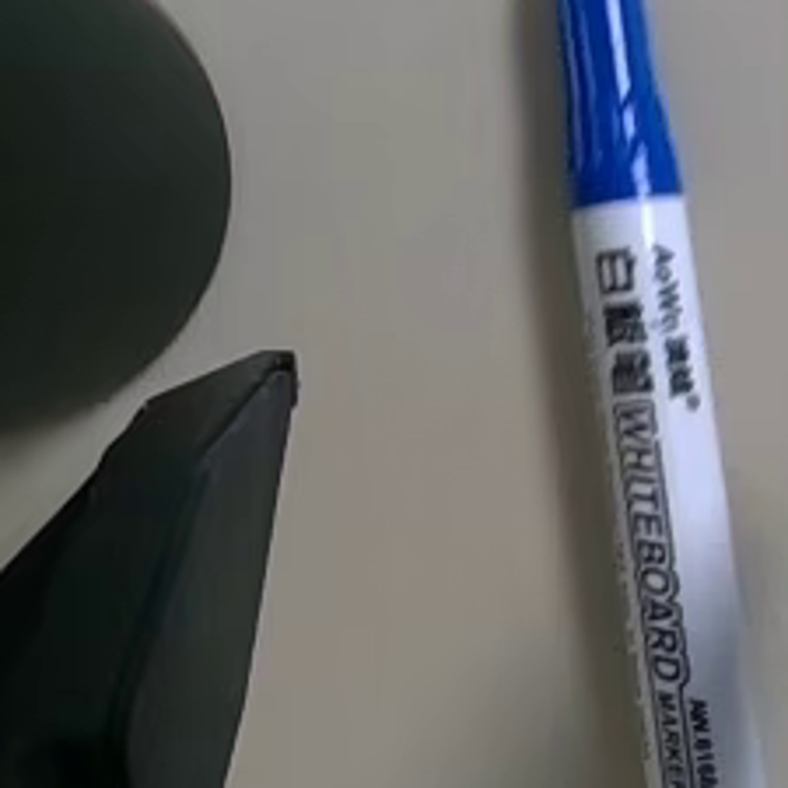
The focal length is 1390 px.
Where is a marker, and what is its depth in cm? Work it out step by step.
Position in the image: (632, 222)
Edge pixels: (611, 473), (719, 458)
Apparent size = √((719 − 611)² + (473 − 458)²) = 109 px
True size ≈ 1.2 cm
Depth = focal length × true size ÷ apparent size = 1390 × 1.2 ÷ 109 = 15.3 cm
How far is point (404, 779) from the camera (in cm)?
16.6
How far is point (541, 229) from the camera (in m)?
0.16
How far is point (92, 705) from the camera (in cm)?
7.8
